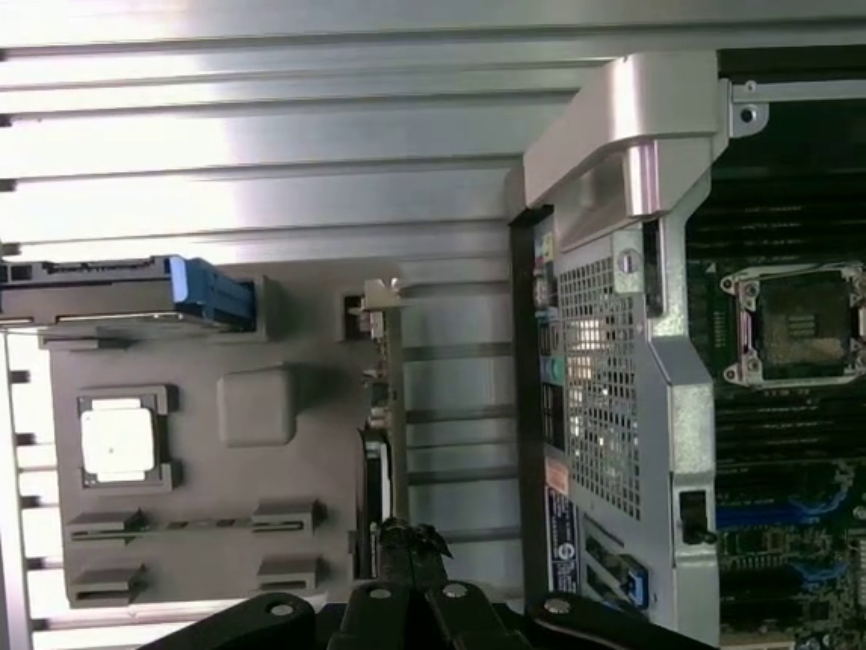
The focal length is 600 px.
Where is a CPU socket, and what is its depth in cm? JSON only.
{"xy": [800, 313], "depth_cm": 36.3}
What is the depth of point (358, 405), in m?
0.373
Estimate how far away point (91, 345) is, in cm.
33.0
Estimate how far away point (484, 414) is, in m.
0.381
